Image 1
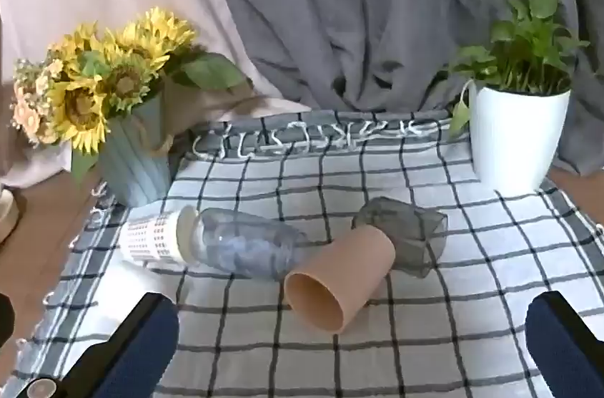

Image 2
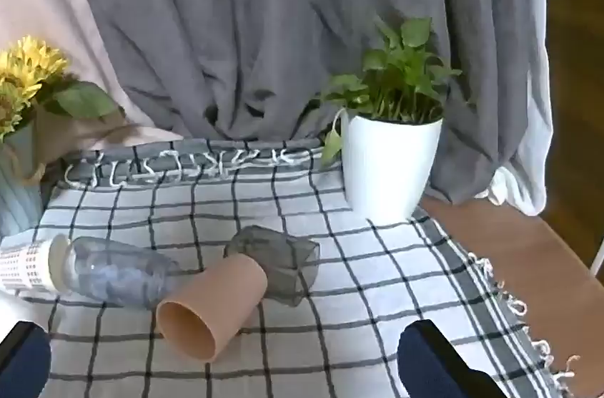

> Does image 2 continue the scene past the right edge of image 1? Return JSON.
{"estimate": "yes"}
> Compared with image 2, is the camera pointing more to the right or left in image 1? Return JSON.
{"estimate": "left"}
